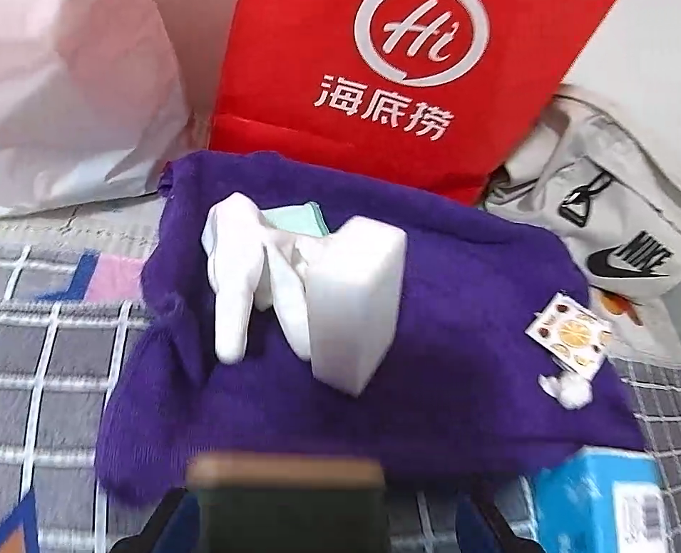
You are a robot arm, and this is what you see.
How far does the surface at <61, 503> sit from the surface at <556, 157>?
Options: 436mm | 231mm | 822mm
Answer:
436mm
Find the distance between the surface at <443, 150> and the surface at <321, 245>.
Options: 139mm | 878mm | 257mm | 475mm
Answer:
139mm
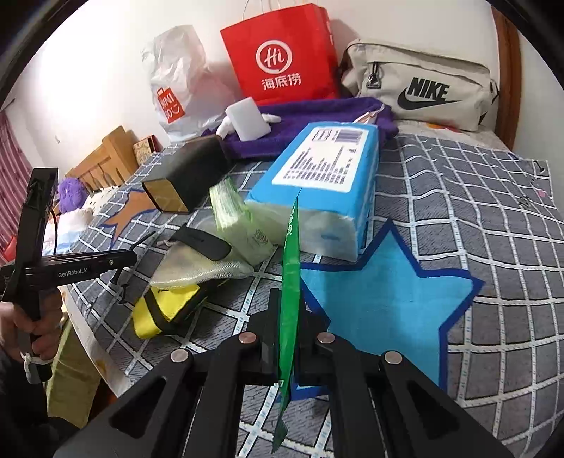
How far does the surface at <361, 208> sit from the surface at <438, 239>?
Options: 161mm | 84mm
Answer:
84mm
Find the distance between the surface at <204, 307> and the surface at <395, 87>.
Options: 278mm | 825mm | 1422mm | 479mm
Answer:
479mm
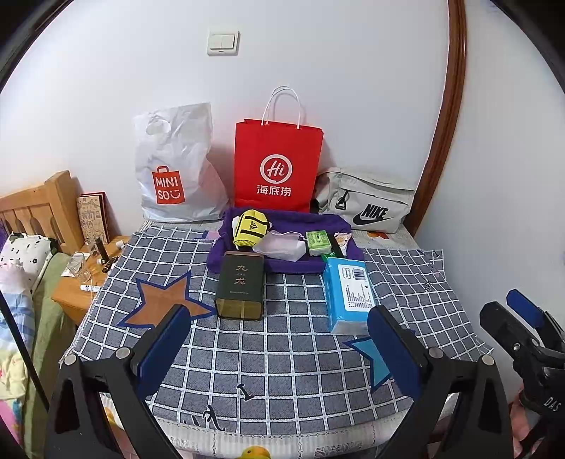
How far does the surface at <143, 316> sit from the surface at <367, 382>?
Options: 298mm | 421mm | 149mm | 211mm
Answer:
421mm
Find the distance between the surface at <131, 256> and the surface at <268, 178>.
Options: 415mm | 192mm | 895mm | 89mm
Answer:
415mm
